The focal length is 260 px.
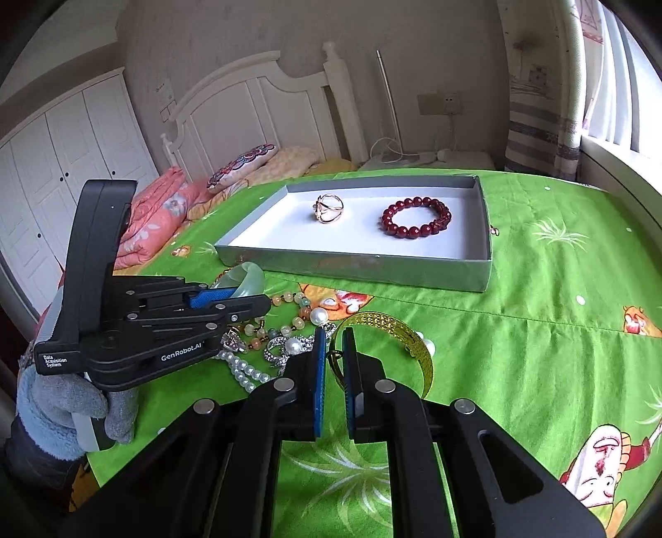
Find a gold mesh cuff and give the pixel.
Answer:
(396, 332)

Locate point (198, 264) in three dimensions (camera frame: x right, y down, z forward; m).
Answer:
(-0.194, -0.013, 0.331)

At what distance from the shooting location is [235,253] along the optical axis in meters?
0.271

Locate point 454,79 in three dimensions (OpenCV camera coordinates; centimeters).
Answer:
(46.3, -73.8, 67.6)

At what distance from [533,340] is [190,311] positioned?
0.224 m

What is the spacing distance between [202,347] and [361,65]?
3.696ft

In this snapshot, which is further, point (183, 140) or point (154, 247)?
point (183, 140)

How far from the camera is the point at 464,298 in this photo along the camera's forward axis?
6.76 inches

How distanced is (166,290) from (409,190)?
0.295 metres

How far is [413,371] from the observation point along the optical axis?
5.63 inches

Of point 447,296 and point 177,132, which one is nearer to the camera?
point 447,296

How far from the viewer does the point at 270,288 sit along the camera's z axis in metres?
0.243

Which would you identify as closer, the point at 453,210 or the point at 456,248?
the point at 456,248

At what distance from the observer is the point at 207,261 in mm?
329

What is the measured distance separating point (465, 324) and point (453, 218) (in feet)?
0.463

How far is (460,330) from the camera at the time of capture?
0.503 ft

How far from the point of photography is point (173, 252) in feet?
1.303

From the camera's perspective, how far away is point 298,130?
3.525 feet
